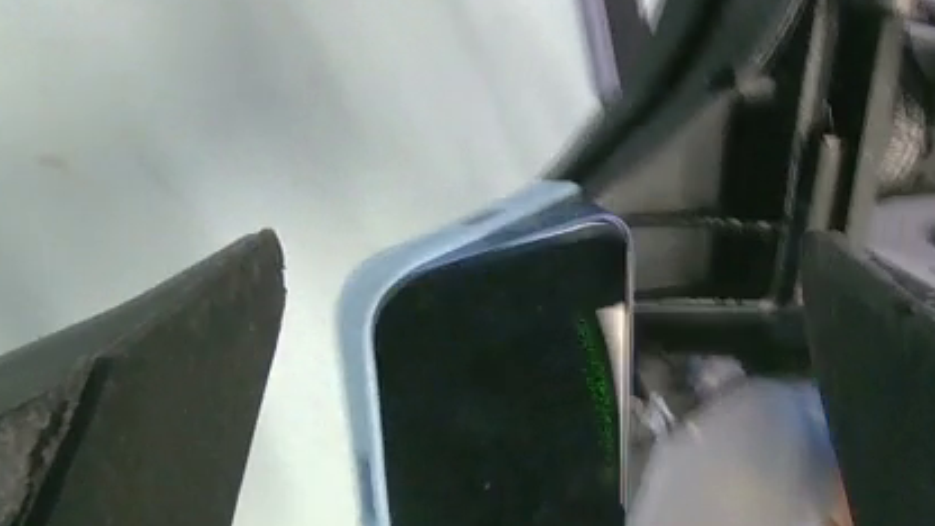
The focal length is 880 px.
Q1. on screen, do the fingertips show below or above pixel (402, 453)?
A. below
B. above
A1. B.

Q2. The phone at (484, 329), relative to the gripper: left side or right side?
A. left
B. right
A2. A.

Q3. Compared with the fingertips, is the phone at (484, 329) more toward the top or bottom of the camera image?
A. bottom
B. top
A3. A.

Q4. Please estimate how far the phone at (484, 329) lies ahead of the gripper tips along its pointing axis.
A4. 1.4 cm

